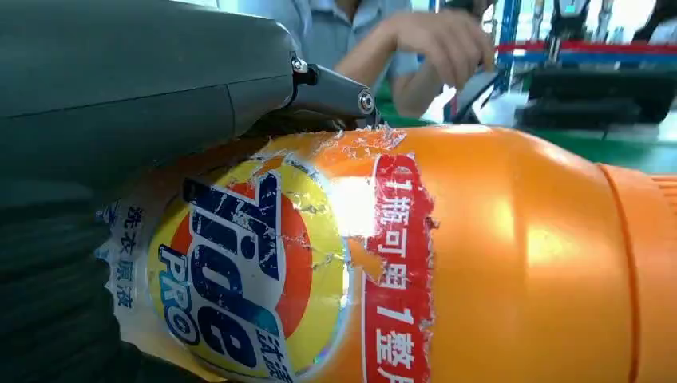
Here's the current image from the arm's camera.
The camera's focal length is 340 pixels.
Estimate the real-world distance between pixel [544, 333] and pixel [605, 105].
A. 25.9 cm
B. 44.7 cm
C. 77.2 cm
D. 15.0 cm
C
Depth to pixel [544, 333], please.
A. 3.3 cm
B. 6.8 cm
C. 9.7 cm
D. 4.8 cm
B
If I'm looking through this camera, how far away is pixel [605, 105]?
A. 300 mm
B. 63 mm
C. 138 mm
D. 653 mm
D
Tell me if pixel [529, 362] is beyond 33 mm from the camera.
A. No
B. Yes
B
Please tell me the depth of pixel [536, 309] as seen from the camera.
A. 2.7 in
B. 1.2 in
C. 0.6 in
A
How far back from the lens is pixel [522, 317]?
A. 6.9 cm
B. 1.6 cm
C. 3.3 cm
A
